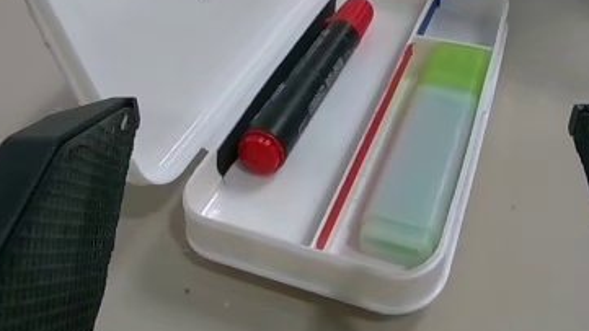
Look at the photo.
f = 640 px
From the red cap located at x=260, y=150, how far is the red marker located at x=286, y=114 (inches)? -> Best guess: 0.7 inches.
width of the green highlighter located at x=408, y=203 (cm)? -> Approximately 2.6 centimetres.
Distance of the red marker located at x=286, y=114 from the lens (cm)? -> About 22.9 centimetres from the camera.
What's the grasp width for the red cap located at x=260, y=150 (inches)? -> It's about 0.6 inches across.
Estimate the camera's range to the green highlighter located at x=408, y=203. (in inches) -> Depth: 8.0 inches.
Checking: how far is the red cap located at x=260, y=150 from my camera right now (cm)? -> It's about 21.9 centimetres away.
